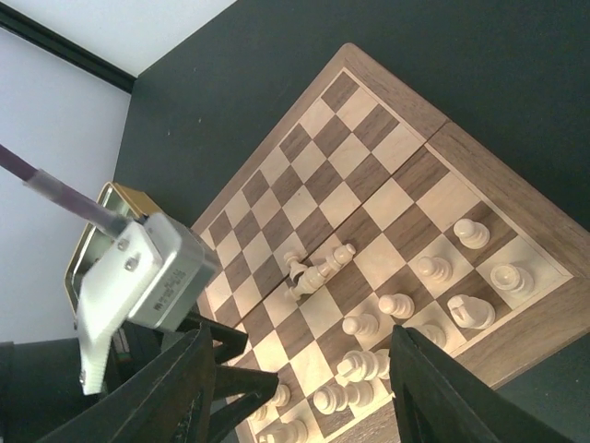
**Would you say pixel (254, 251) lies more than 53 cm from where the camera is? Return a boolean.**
False

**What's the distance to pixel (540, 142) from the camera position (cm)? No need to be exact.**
The range from the camera to pixel (540, 142) is 23 cm.

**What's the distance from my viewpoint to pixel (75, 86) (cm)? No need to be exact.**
The z-distance from the camera to pixel (75, 86) is 73 cm.

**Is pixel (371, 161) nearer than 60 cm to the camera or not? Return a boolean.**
True

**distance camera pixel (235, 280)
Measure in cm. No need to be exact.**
Pixel (235, 280) appears at a camera distance of 35 cm.

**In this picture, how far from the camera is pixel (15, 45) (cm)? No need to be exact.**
The camera is separated from pixel (15, 45) by 66 cm.

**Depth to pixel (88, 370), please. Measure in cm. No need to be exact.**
Along the camera's viewing axis, pixel (88, 370) is 15 cm out.

